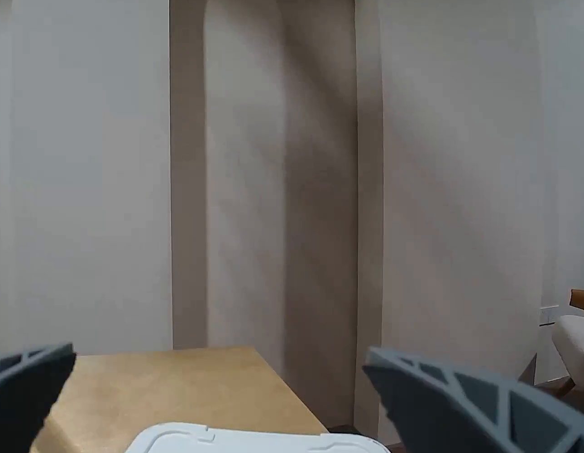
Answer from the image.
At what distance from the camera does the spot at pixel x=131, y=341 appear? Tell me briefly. About 1.36 meters from the camera.
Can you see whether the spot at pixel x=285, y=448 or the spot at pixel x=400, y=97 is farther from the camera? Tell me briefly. It's the spot at pixel x=400, y=97.
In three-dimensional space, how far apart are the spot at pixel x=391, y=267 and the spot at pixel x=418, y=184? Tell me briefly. They're about 0.34 meters apart.
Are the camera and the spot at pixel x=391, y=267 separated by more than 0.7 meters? yes
